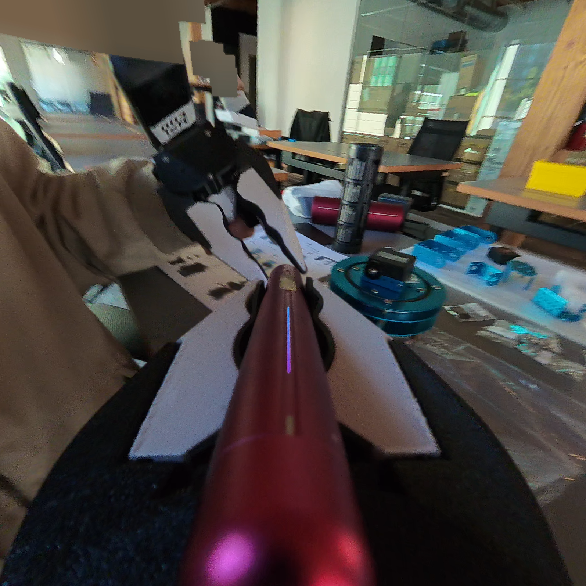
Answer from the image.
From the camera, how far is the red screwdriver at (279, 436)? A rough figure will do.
2 inches
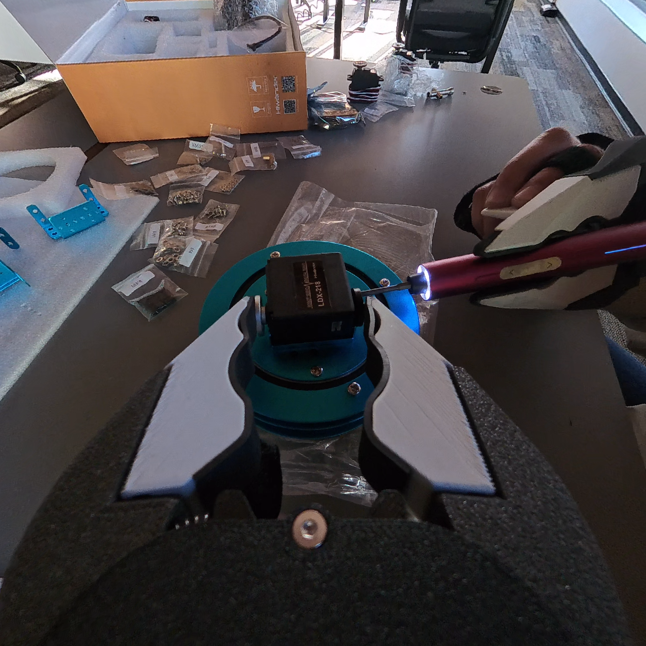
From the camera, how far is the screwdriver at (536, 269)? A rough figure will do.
6 inches
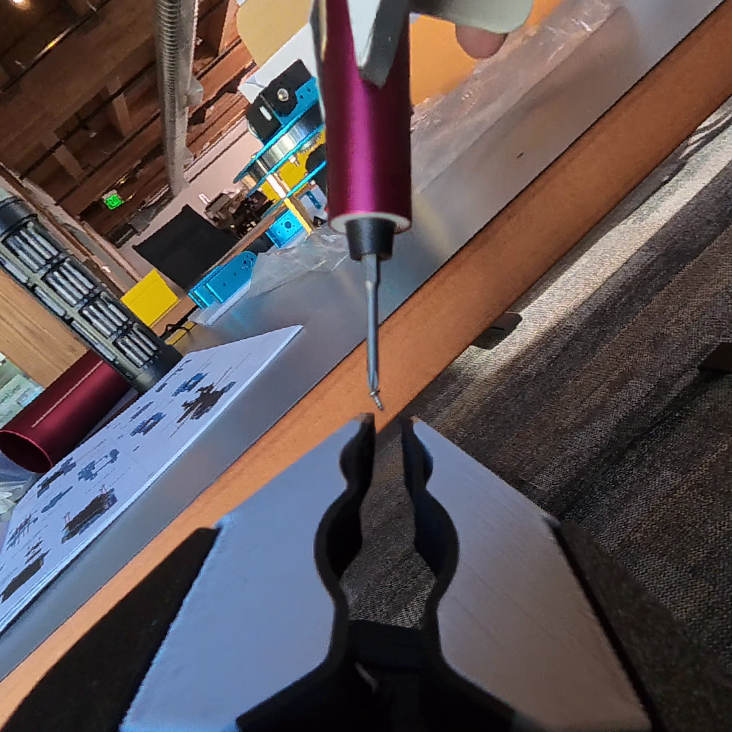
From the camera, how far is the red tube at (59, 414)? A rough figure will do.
23 inches
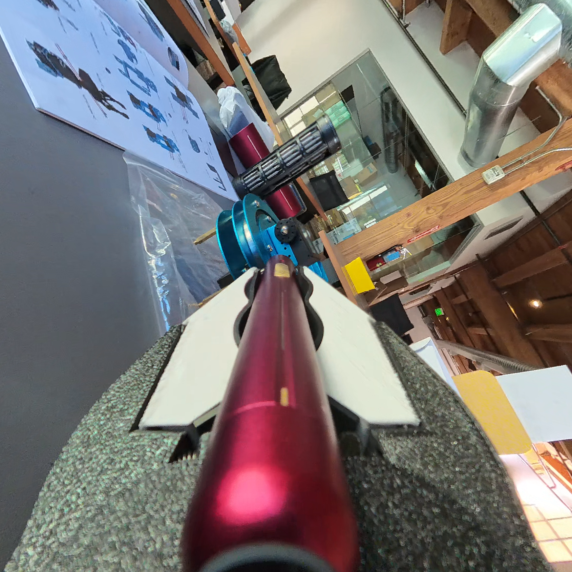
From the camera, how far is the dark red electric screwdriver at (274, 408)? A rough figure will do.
2 inches
